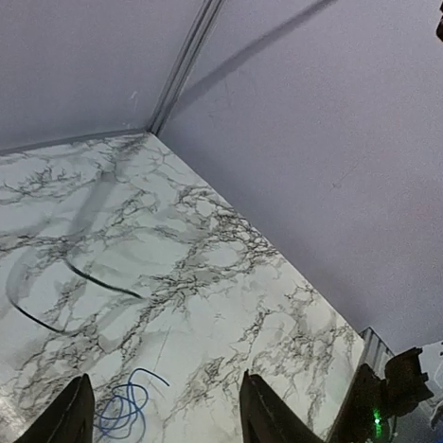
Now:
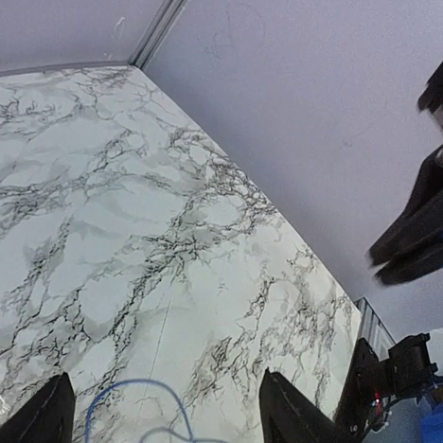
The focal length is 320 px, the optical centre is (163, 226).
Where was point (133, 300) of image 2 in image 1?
[140, 324]
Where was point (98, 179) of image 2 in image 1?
[115, 231]
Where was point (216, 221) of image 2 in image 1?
[216, 264]
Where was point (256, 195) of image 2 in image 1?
[257, 240]
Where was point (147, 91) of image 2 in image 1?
[160, 155]
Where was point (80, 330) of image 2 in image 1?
[96, 344]
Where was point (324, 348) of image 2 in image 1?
[319, 372]
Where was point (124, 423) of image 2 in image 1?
[125, 416]
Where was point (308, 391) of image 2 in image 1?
[299, 407]
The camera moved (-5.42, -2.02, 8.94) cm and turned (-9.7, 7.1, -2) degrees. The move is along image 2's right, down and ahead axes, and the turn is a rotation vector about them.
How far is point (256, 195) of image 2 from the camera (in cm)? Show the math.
Match in image 1: (257, 240)
Lens distortion: small
Without the rotation = (257, 240) rotated by (9.7, -7.1, 2) degrees = (216, 188)
Disparity in x = 216 - 256 = -40 px
Pixels from centre = 216 - 163 = 53 px
Depth = (focal length · move right - pixels from centre · move ahead) / disparity = (320 · (-5.42) - 53 · 8.94) / (-40) = (-1734.4 - 473.82) / (-40) = -2208.22 / (-40) = 55.2 cm
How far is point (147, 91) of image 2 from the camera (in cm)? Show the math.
Match in image 1: (160, 155)
Lens distortion: too large to triangulate
Estimated depth ≈ 58.7 cm
